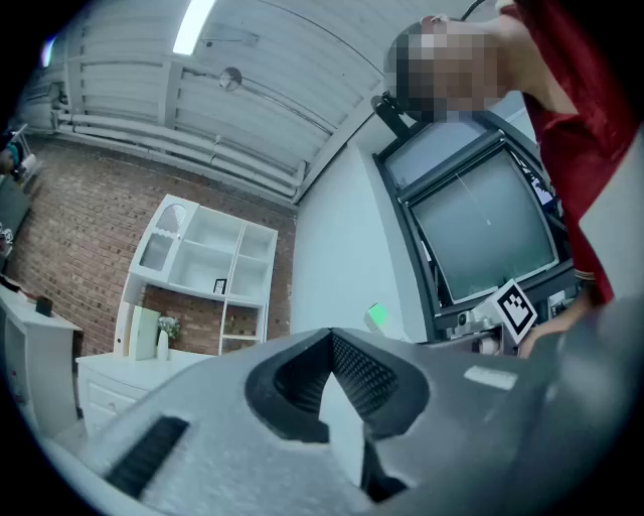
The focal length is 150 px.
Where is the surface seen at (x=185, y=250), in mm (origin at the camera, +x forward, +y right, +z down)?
(941, -1087, -52)

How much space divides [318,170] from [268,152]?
673mm

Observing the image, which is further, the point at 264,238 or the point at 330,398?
the point at 264,238

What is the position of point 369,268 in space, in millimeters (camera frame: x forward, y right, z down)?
(840, 254, 65)

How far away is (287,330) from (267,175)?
1.674 metres

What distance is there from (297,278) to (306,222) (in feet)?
2.156

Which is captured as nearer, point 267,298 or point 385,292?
point 385,292

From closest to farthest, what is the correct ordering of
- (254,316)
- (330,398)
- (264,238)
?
1. (330,398)
2. (254,316)
3. (264,238)

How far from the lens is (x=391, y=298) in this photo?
69.1 centimetres

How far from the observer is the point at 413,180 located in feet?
3.711

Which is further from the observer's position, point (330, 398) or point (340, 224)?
point (340, 224)

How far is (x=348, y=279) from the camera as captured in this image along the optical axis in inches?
37.26

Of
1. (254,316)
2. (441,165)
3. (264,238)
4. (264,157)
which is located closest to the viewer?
(441,165)

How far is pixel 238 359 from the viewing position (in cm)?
6.5

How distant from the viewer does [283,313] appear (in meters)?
1.415

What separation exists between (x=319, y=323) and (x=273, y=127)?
2.011m

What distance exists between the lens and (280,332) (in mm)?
1326

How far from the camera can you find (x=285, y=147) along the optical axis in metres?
1.566

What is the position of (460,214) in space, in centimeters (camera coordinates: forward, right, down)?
(81.8, 92.8, -29.5)

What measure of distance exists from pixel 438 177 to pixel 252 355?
4.327 ft

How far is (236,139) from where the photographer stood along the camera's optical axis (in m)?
1.377

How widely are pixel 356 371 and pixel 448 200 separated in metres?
1.294

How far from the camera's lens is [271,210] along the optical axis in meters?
1.806
